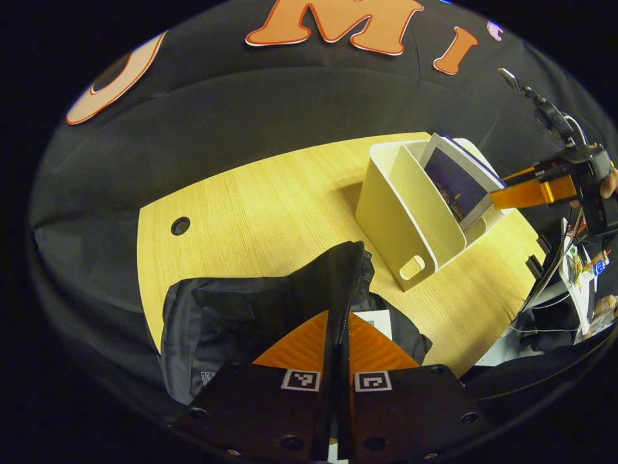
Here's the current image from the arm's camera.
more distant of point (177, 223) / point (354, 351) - Point (177, 223)
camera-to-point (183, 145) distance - 40 cm
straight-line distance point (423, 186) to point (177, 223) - 59 cm
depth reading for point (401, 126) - 61 cm
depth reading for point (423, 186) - 33 cm
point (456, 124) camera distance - 66 cm
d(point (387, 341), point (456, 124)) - 108 cm
